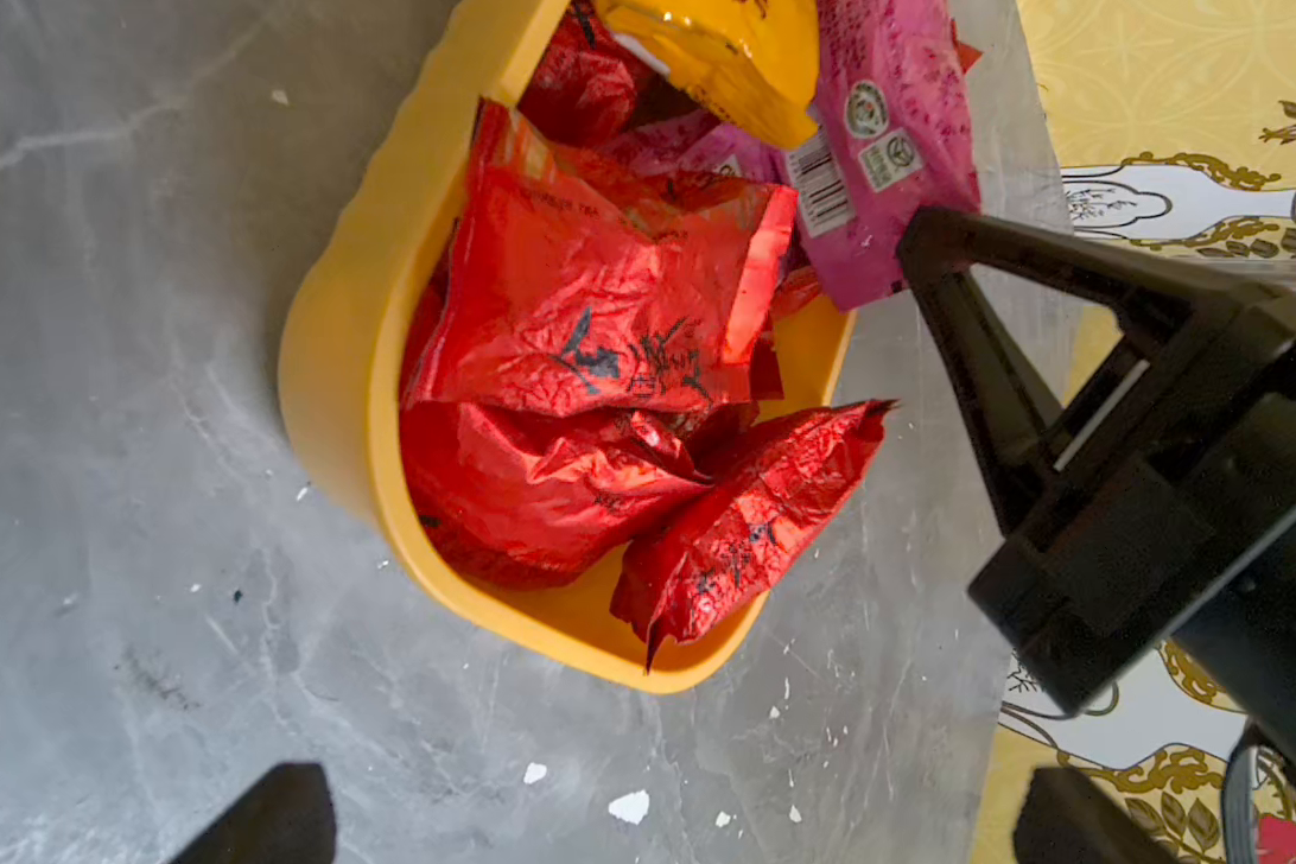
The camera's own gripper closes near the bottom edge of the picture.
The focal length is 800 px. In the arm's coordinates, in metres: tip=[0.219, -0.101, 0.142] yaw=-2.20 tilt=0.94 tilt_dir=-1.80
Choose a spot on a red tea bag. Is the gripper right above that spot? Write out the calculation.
Red tea bag: pixel (787, 478)
Going straight down, the gripper lands at: (182, 542)
Gap right in the image ≈ 0.116 m
Gap up in the image ≈ 0.003 m
Image right, in the arm's axes = (cos(yaw), sin(yaw)) = (cos(-2.20), sin(-2.20)) = (-0.589, -0.808)
Image up, in the arm's axes = (-sin(yaw), cos(yaw)) = (0.808, -0.589)
Move = gap right · image right + gap up · image up = 0.116 · (-0.589, -0.808) + 0.003 · (0.808, -0.589) = (-0.066, -0.095) m
Target = tip + move = (0.219, -0.101) + (-0.066, -0.095) = (0.153, -0.196) m
Distance to move = √((-0.066)² + (-0.095)²) = 0.116 m
Lined up (within 0.02 m)? 0.116 ≥ 0.02, so no
